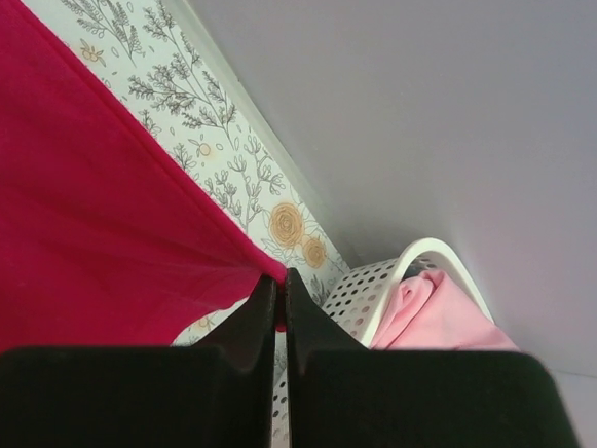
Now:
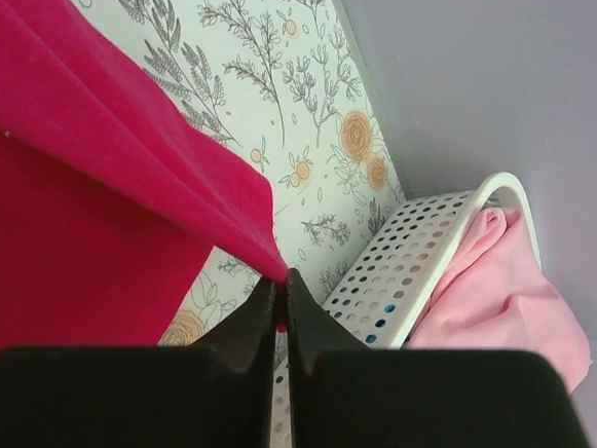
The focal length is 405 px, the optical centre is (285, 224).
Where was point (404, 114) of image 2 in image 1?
[332, 193]
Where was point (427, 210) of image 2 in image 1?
[361, 282]
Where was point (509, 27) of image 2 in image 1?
[394, 120]
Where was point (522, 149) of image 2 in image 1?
[438, 213]
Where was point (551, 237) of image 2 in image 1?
[488, 285]
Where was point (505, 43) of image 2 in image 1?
[395, 132]
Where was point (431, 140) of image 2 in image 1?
[361, 212]
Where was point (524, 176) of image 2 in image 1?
[451, 238]
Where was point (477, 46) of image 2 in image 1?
[374, 136]
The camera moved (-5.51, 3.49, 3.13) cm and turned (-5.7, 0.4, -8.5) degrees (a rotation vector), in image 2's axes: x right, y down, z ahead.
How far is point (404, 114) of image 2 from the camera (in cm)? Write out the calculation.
Match in image 1: (332, 193)
Lens distortion: small
Without the rotation = (332, 193) rotated by (5.7, -0.4, 8.5) degrees = (337, 159)
Disparity in x = 337 - 404 = -67 px
Pixels from centre = 337 - 285 = 52 px
Depth = (focal length · move right - pixels from centre · move ahead) / disparity = (405 · (-5.51) - 52 · 3.13) / (-67) = (-2231.55 - 162.76) / (-67) = -2394.31 / (-67) = 35.7 cm
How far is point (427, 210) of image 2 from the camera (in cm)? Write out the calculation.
Match in image 1: (361, 282)
Lens distortion: small
Without the rotation = (361, 282) rotated by (5.7, -0.4, 8.5) degrees = (351, 252)
Disparity in x = 351 - 427 = -76 px
Pixels from centre = 351 - 285 = 66 px
Depth = (focal length · move right - pixels from centre · move ahead) / disparity = (405 · (-5.51) - 66 · 3.13) / (-76) = (-2231.55 - 206.58) / (-76) = -2438.13 / (-76) = 32.1 cm
